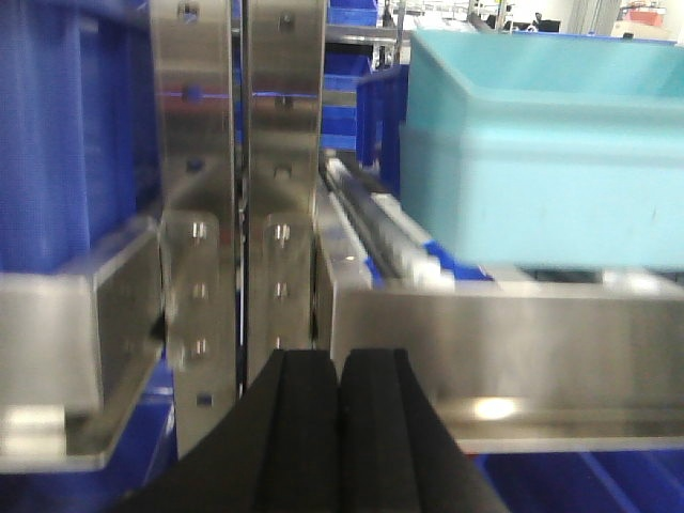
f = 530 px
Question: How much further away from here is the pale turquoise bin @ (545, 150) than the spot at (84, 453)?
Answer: approximately 4.3 in

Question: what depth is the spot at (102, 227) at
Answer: approximately 12.9 in

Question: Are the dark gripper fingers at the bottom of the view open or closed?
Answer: They look closed, with the two fingers together.

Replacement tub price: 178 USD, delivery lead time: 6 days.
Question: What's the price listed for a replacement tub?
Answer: 178 USD

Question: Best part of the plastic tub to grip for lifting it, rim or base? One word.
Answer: Rim

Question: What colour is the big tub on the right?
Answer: It's pale turquoise.

